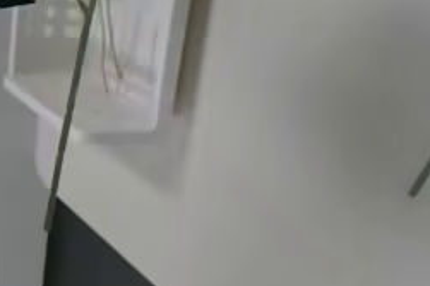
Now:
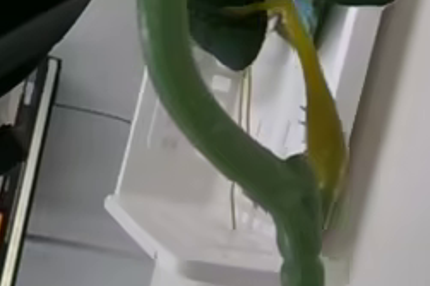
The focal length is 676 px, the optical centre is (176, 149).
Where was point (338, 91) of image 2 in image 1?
[174, 10]
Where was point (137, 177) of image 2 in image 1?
[25, 59]
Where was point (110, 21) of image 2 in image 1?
out of view
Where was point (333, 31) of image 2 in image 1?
out of view
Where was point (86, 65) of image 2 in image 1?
out of view
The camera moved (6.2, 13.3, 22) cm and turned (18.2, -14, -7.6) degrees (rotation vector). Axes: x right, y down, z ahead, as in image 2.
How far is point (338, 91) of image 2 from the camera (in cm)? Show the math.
Same point in image 1: (174, 10)
Lens distortion: small
Without the rotation = (174, 10) rotated by (-18.2, 14, 7.6) degrees = (347, 239)
Shift in y = 239 - 91 = 148 px
Pixels from centre = 239 - 149 = 90 px
Depth = (focal length * move down - pixels from centre * move ahead) / shift = (676 * 13.3 - 90 * 22) / 148 = (8990.8 - 1980) / 148 = 7010.8 / 148 = 47.4 cm
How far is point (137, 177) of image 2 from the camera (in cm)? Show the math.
Same point in image 1: (25, 59)
Lens distortion: small
Without the rotation = (25, 59) rotated by (-18.2, 14, 7.6) degrees = (192, 268)
Shift in y = 268 - 177 = 91 px
Pixels from centre = 268 - 149 = 119 px
Depth = (focal length * move down - pixels from centre * move ahead) / shift = (676 * 13.3 - 119 * 22) / 91 = (8990.8 - 2618) / 91 = 6372.8 / 91 = 70.0 cm
